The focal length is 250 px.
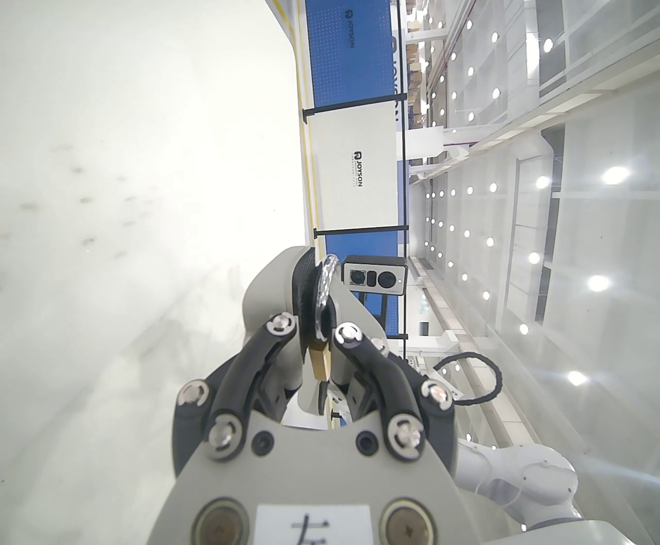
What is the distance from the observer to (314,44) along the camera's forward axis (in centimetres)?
251.0

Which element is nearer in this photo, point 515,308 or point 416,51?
point 515,308

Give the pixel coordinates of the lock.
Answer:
(321, 363)

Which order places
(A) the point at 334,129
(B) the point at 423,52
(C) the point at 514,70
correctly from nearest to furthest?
(A) the point at 334,129 < (C) the point at 514,70 < (B) the point at 423,52

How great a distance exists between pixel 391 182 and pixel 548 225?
5027mm

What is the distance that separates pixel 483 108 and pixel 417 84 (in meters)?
2.525

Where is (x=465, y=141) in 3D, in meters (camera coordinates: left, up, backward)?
(-4.043, 3.667, -6.669)

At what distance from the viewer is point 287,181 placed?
0.491 meters

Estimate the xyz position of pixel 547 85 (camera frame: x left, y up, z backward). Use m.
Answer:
(-4.508, 3.708, -4.406)

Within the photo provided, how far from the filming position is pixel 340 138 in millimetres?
2797

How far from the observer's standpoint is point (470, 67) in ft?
20.563

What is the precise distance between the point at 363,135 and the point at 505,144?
598.4 cm

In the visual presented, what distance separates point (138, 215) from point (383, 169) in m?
3.004

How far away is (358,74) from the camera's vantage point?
2526mm

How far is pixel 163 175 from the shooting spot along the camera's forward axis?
0.198 meters

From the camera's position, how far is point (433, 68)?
7283 mm

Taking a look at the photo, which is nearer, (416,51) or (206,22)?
(206,22)

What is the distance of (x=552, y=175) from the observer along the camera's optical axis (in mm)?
5138
